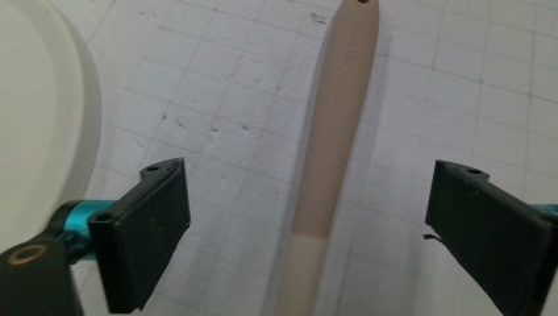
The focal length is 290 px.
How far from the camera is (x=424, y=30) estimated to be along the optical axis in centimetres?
15.1

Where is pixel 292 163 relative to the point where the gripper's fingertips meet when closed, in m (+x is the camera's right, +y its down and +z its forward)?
(-0.003, -0.005, 0.016)

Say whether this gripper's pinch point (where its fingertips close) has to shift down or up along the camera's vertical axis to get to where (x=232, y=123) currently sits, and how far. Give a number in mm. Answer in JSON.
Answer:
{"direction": "up", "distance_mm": 24}

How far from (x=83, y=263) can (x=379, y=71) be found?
151 mm

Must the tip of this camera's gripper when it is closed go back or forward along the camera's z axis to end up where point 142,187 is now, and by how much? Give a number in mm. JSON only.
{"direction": "back", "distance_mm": 37}

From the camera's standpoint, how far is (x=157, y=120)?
136mm

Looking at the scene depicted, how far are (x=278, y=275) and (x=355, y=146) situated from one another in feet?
0.22

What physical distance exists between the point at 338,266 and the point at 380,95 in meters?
0.08

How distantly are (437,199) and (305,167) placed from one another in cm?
4.8

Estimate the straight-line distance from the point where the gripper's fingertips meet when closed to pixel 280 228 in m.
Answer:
0.03

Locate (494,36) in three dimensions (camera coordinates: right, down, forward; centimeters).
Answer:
(11.4, -6.5, 15.1)

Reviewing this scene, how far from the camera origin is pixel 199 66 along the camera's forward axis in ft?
0.47

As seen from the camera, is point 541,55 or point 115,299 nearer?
point 115,299

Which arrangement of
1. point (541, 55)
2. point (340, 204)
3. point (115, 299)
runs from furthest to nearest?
1. point (541, 55)
2. point (340, 204)
3. point (115, 299)

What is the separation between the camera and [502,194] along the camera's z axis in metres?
0.07

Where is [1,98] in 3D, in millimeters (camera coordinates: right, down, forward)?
(-125, -27, 128)

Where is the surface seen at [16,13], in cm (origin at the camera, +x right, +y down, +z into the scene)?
(-13.0, -7.1, 14.1)

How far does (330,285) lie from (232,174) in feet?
0.20

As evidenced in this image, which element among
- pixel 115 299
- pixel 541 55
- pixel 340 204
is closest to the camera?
pixel 115 299

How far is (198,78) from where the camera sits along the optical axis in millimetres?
143

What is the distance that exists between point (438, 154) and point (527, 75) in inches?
2.63

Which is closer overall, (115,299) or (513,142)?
(115,299)

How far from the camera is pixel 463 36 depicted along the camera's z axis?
151mm

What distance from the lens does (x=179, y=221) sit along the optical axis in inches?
3.61

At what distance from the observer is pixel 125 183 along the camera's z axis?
0.13 m

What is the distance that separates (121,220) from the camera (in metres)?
0.06
